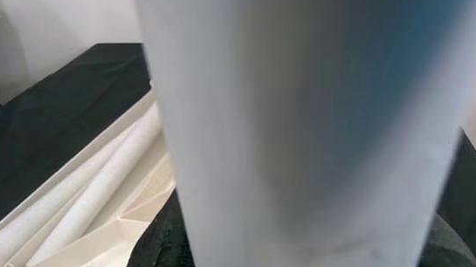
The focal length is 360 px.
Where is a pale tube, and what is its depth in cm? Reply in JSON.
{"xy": [71, 228], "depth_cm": 37.6}
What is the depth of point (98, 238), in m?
0.367
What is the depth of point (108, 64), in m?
0.825
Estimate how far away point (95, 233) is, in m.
0.370
